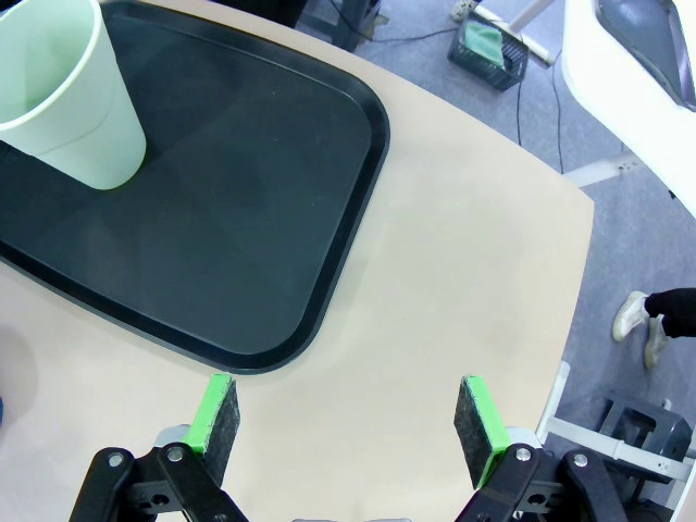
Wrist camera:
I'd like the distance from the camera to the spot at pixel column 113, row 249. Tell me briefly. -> Approximately 273 mm.
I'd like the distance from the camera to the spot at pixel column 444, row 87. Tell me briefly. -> Approximately 1375 mm.
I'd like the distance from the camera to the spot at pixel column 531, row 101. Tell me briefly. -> Approximately 1473 mm.
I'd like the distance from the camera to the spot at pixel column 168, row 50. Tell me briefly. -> Approximately 290 mm.
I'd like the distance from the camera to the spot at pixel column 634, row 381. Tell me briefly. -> Approximately 1508 mm.
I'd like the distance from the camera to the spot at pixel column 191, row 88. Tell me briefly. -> Approximately 294 mm.
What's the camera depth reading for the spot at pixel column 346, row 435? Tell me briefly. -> I'd say 314 mm.
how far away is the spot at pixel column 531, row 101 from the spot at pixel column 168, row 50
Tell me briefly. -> Somewhere around 1614 mm.
